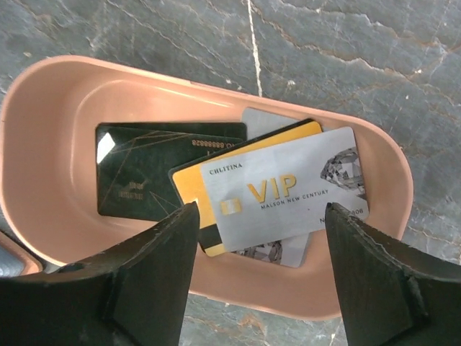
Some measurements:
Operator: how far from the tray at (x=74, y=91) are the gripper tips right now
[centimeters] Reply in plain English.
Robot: 12cm in a straight line.
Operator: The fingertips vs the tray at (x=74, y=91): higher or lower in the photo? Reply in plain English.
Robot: The fingertips are lower in the photo.
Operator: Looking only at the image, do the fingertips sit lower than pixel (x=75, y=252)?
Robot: No.
